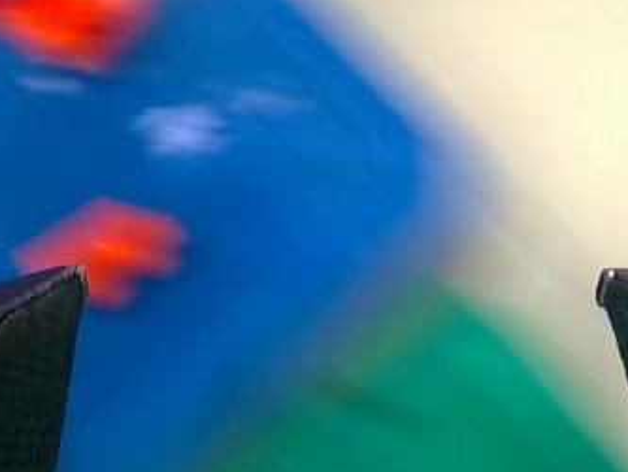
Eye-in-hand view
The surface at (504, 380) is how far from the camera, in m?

0.16 m

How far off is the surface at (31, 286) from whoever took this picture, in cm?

8 cm

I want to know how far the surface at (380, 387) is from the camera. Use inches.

7 in

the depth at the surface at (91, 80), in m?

0.22 m

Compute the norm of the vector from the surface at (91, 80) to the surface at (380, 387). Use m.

0.13 m

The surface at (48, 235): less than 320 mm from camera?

Yep

